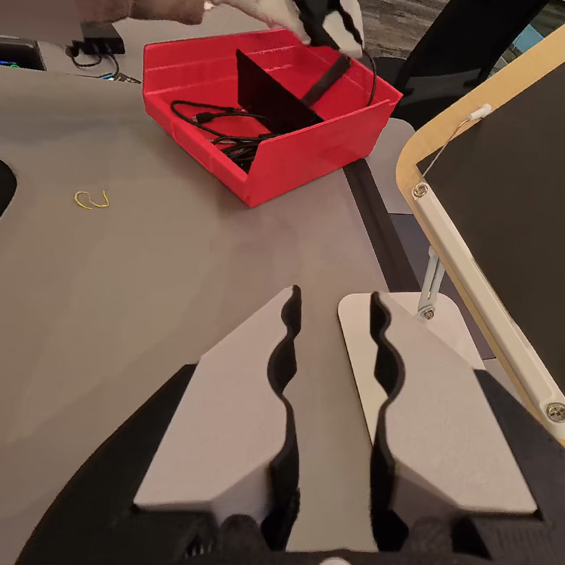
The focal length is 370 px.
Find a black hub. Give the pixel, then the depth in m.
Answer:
[100, 44], 0.787 m

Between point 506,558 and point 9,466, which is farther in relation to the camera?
point 9,466

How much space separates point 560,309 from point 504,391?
0.621 ft

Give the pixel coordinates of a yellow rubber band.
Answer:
[90,200]

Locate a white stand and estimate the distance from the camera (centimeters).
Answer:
(359, 330), 41.2 centimeters

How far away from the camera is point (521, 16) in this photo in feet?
3.700

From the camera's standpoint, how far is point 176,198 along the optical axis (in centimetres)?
51.1

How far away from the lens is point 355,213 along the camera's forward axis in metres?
0.547

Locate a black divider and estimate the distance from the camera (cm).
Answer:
[266,95], 58.8 cm

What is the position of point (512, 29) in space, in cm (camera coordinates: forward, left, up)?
(117.7, -73.8, 78.5)

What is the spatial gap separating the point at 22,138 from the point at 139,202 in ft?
0.551

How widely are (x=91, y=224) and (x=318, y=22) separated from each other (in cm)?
36.4

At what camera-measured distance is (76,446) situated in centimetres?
31.0

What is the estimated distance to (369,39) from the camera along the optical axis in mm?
2940

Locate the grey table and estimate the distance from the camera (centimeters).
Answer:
(86,318), 38.6 centimeters

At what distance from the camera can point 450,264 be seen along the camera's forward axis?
261 mm

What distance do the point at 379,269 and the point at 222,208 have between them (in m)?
0.220

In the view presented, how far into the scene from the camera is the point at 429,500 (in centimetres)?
5.7

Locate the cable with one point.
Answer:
[374, 80]

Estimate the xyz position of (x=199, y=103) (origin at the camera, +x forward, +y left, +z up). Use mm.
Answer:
(587, 108, 247)

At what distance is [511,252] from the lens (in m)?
0.246
